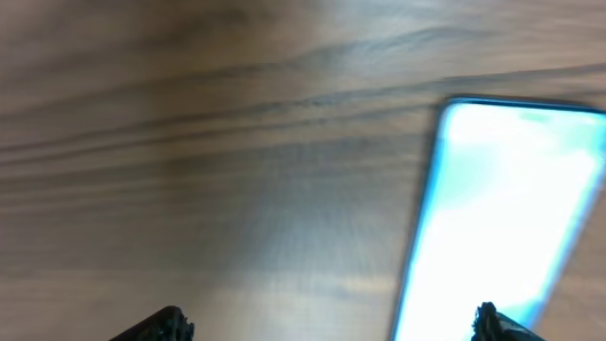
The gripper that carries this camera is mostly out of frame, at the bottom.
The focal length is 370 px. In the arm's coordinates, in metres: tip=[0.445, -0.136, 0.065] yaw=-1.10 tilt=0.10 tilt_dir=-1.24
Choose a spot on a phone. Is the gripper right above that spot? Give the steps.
Phone: pixel (524, 156)
Where the gripper would land: (318, 204)
Error right in the image ≈ 0.078 m
Error up in the image ≈ 0.024 m
Image right, in the arm's axes = (cos(yaw), sin(yaw)) = (cos(-1.10), sin(-1.10)) = (0.454, -0.891)
Image up, in the arm's axes = (-sin(yaw), cos(yaw)) = (0.891, 0.454)
Move = error right × image right + error up × image up = 0.078 × (0.454, -0.891) + 0.024 × (0.891, 0.454) = (0.057, -0.059) m
New position = tip + move = (0.445, -0.136) + (0.057, -0.059) = (0.502, -0.195) m
Distance to move = √(0.057² + (-0.059)²) = 0.082 m
Lined up (within 0.02 m)? 0.082 ≥ 0.02, so no
